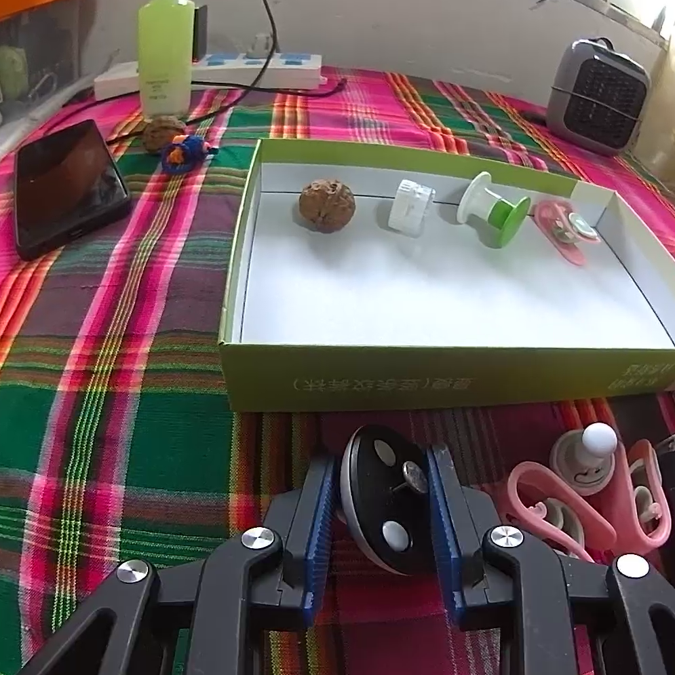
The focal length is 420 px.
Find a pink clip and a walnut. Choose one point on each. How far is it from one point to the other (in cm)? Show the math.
Pink clip: pixel (566, 230), depth ≈ 23.0 cm
Walnut: pixel (327, 204), depth ≈ 19.1 cm
Offset across the image ≈ 13.9 cm
Depth offset = 23.0 − 19.1 = 3.9 cm
Total distance = √(offset across the image² + depth offset²) = √(13.9² + 3.9²) = 14.4 cm
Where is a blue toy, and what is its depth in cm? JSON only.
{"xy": [176, 145], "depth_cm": 22.1}
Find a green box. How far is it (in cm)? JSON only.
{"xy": [448, 380], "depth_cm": 13.7}
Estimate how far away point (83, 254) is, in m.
0.171
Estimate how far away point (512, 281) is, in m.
0.210
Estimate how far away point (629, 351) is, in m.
0.141
